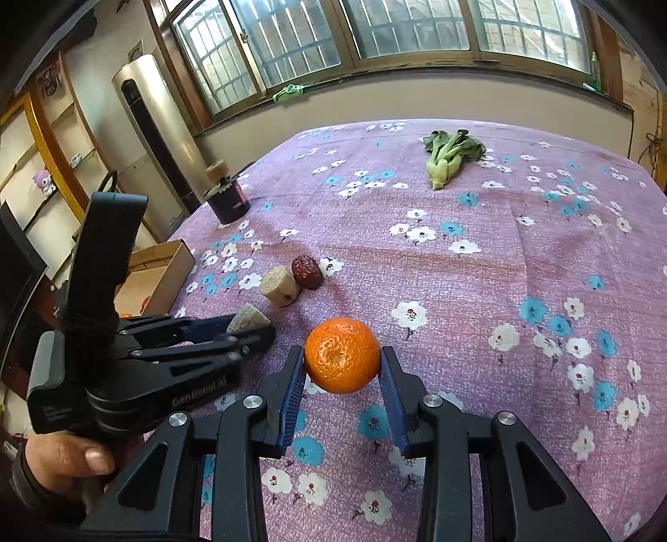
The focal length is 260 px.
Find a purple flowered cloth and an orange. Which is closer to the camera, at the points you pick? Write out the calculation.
Purple flowered cloth: at (515, 287), depth ≈ 15.8 cm
Orange: at (341, 347), depth ≈ 10.9 cm
Comparison: 10.9 < 15.8
Answer: orange
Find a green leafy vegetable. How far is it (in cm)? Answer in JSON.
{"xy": [455, 149], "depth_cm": 27.6}
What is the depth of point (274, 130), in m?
1.337
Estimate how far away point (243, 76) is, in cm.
129.1
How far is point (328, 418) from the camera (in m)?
0.144
